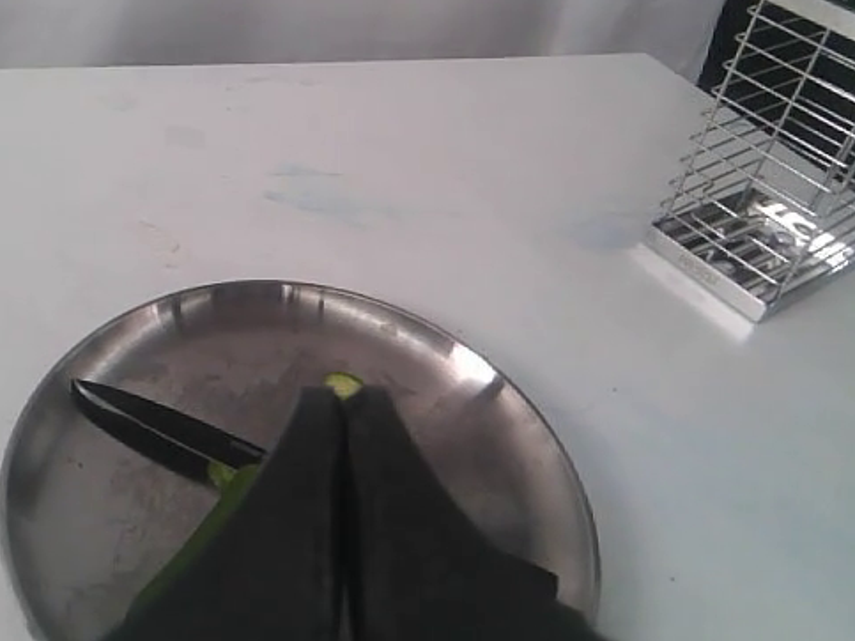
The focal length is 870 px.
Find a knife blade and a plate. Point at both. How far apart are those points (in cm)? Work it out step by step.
Knife blade: at (154, 431), depth ≈ 40.0 cm
Plate: at (92, 516), depth ≈ 36.6 cm
Offset in the image plane ≈ 3.3 cm
Depth offset = 40.0 − 36.6 = 3.4 cm
Straight-line distance = √(offset in the image plane² + depth offset²) = √(3.3² + 3.4²) = 4.7 cm
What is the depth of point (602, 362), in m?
0.51
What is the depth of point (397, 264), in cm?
55.0
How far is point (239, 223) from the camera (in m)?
0.55
